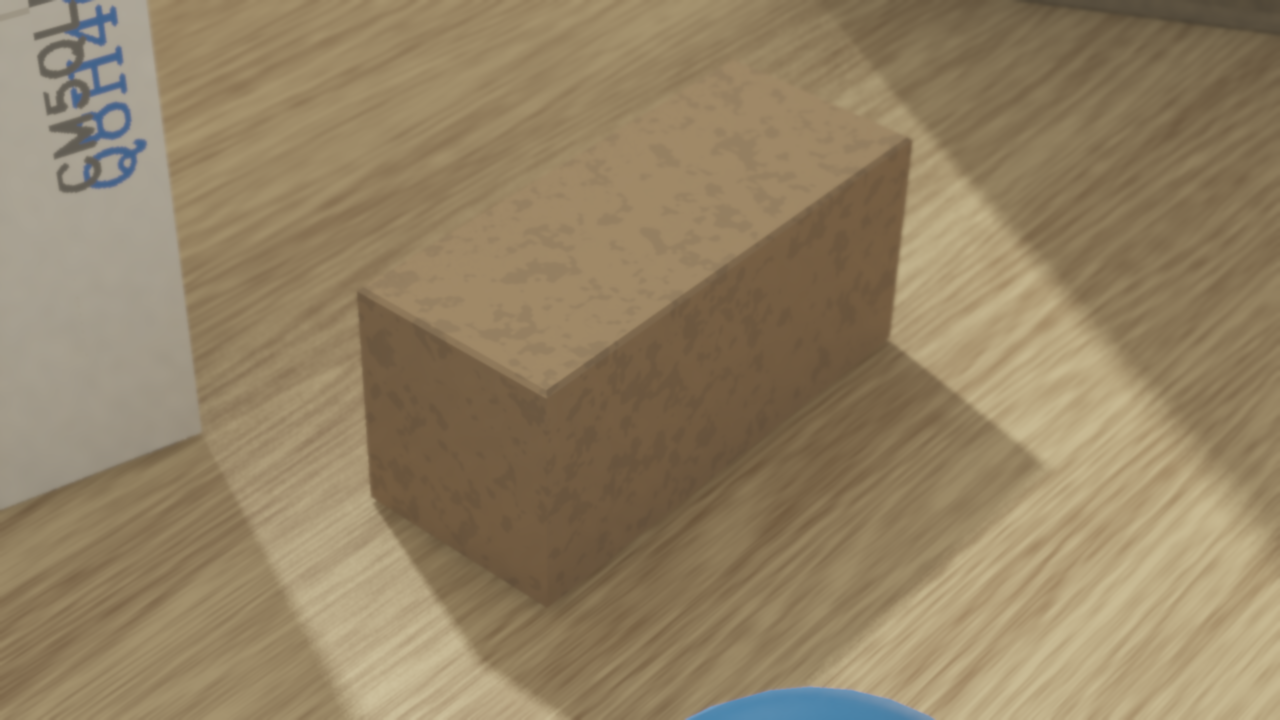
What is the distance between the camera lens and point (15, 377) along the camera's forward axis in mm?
377

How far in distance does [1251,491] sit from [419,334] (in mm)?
154

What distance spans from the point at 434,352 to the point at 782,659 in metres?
0.076

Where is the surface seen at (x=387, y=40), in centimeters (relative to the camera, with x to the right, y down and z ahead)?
(-5.8, -7.4, 52.0)

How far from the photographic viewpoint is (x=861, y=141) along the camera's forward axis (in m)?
0.405

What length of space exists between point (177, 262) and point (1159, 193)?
21.2 centimetres

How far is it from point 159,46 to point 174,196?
0.062 m

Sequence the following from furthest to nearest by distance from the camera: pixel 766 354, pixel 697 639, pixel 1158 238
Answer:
pixel 1158 238, pixel 766 354, pixel 697 639

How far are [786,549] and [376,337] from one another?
8.0cm

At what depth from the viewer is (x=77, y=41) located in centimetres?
35.0

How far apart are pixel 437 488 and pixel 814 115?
9.9 centimetres

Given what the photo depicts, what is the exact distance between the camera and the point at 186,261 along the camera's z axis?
0.450m

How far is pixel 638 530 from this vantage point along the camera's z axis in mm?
388

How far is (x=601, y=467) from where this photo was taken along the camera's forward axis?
1.210 feet

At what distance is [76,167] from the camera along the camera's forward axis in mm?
362

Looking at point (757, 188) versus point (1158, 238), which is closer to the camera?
point (757, 188)

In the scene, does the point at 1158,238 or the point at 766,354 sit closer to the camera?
the point at 766,354

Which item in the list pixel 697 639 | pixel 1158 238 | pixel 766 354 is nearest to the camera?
pixel 697 639

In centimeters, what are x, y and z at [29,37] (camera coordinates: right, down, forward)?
(-9.4, -4.9, 34.4)

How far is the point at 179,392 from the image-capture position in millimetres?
400

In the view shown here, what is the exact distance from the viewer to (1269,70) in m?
0.519

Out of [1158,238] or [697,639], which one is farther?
[1158,238]

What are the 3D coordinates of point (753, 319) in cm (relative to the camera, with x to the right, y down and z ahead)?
(2.0, -0.7, 38.8)
